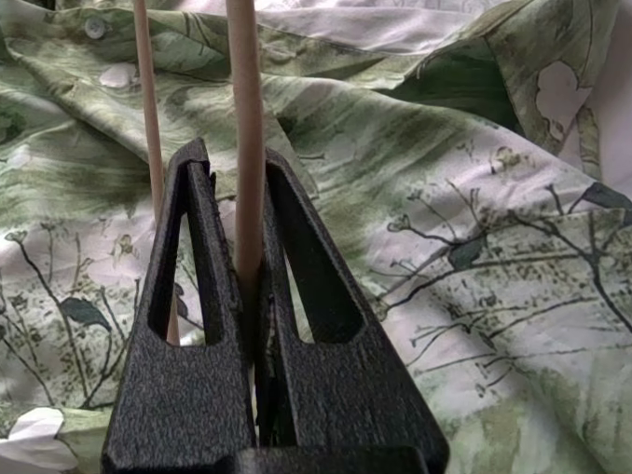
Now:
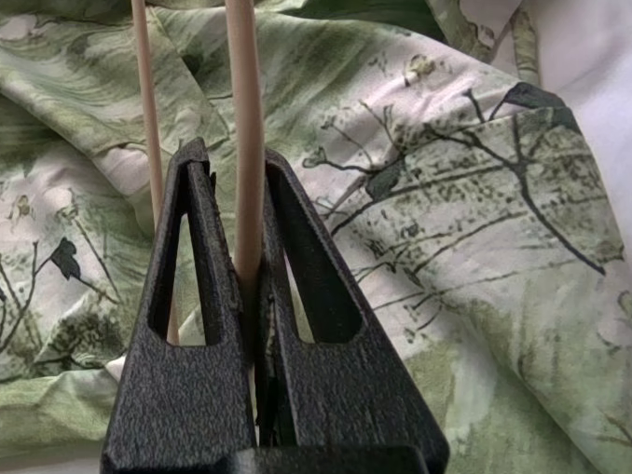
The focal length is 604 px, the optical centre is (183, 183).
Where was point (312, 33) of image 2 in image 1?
[406, 114]
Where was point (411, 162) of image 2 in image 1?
[493, 241]
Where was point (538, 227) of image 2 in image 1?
[607, 312]
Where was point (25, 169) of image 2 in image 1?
[128, 210]
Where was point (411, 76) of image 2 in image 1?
[497, 165]
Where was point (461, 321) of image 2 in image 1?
[530, 383]
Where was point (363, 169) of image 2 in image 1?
[446, 241]
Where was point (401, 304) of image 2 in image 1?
[473, 362]
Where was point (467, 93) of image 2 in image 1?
[549, 187]
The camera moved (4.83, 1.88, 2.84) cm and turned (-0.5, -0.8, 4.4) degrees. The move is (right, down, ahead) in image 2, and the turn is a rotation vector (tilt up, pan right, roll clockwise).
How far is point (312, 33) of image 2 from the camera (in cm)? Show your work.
In image 1: (406, 114)
Lens distortion: small
With the camera's turn undone = (406, 114) rotated by (0.5, 0.8, -4.4) degrees = (410, 91)
Parallax in x = 410 - 312 = 98 px
Pixels from centre = 410 - 183 = 227 px
Depth = (focal length * move right - pixels from centre * move ahead) / parallax = (604 * 4.83 - 227 * 2.84) / 98 = (2917.32 - 644.68) / 98 = 2272.64 / 98 = 23.2 cm
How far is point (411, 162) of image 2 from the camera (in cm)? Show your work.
In image 1: (493, 241)
Lens distortion: small
With the camera's turn undone = (493, 241) rotated by (0.5, 0.8, -4.4) degrees = (507, 212)
Parallax in x = 507 - 411 = 96 px
Pixels from centre = 507 - 183 = 324 px
Depth = (focal length * move right - pixels from centre * move ahead) / parallax = (604 * 4.83 - 324 * 2.84) / 96 = (2917.32 - 920.16) / 96 = 1997.16 / 96 = 20.8 cm
